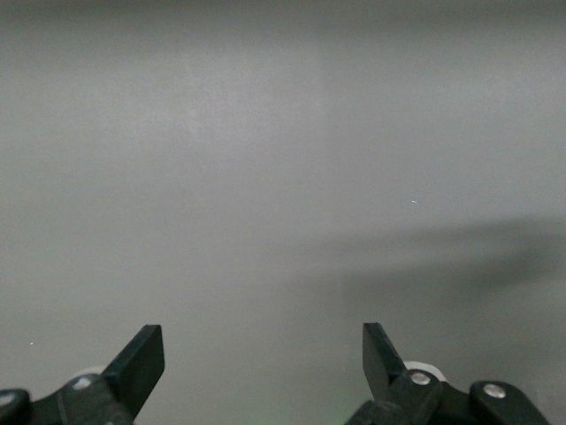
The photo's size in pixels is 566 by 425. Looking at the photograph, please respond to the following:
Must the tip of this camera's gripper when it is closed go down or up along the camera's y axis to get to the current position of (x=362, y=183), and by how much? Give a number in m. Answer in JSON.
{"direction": "up", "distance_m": 0.116}

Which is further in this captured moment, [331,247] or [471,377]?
[471,377]

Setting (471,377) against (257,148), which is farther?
(471,377)

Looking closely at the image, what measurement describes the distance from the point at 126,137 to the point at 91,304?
299 millimetres

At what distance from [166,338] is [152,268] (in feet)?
0.431

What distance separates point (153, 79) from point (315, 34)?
0.864ft

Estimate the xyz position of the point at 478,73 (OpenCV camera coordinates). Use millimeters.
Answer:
(304, -225, 537)

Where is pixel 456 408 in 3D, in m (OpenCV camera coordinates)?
(0.050, 0.056, 0.099)

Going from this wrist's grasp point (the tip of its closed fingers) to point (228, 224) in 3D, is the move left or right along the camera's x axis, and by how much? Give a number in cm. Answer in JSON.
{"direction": "left", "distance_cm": 8.6}

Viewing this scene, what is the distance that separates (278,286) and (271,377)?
0.575ft

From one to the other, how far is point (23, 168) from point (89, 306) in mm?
258

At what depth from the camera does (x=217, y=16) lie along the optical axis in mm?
525

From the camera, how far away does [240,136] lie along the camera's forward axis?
0.553 metres

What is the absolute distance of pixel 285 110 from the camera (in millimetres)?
546

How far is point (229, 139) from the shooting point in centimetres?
55.4

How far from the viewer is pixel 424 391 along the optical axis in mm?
99

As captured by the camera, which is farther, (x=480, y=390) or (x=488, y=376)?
(x=488, y=376)

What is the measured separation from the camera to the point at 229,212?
1.881 feet

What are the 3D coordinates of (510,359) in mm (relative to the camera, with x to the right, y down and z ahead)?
(407, 258, 614)

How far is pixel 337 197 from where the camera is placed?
1.865ft

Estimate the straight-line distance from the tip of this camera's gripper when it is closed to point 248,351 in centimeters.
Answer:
48.8

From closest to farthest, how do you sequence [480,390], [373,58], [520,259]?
[480,390] → [373,58] → [520,259]

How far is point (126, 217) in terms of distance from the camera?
57.6 cm

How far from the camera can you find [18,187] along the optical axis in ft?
1.863

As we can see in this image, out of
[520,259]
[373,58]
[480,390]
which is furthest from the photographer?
[520,259]

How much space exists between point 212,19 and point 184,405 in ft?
2.188

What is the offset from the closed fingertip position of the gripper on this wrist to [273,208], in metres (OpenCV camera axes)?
(-0.010, -0.075, 0.408)
